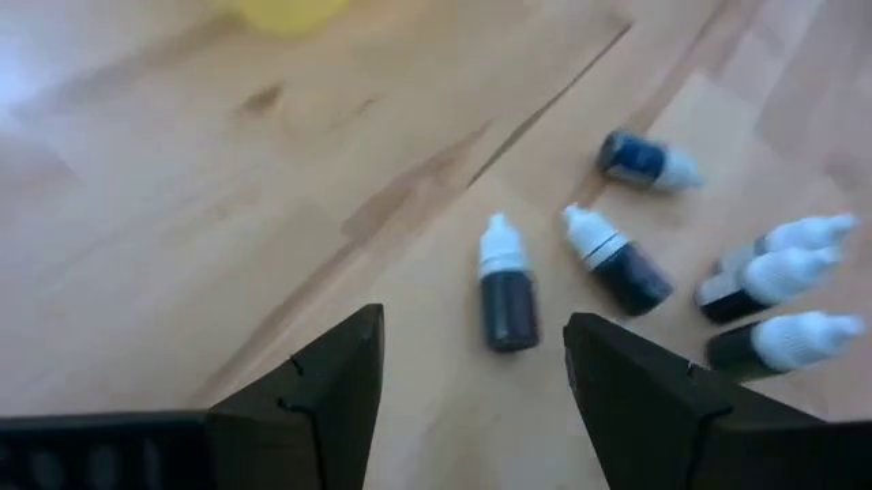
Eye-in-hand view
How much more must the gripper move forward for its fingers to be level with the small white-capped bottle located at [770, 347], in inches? 1.1 inches
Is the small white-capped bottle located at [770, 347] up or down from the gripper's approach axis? down
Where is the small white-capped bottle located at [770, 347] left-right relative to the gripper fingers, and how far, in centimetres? right by 9.9 centimetres
